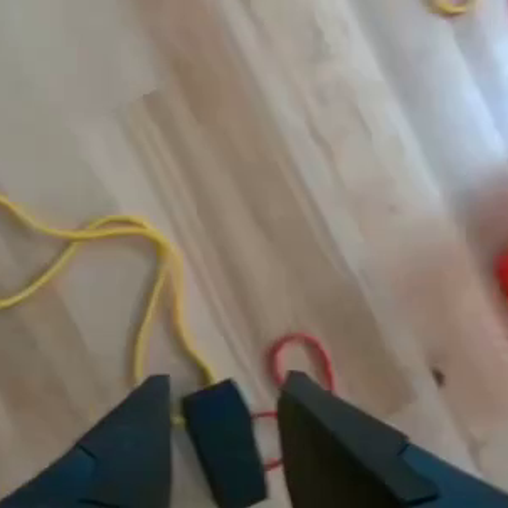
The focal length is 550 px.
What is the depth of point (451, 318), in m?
0.25
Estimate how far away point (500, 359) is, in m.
0.26
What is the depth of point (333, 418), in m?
0.08
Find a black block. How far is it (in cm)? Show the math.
Location: (216, 411)
Edges: (206, 389), (251, 505)
Span in pixels = sqrt((251 - 206)^2 + (505 - 389)^2) = 124 px
Actual span: about 4.9 cm
Distance = focal length * actual span / span in pixels = 550 * 4.9 / 124 = 21.7 cm
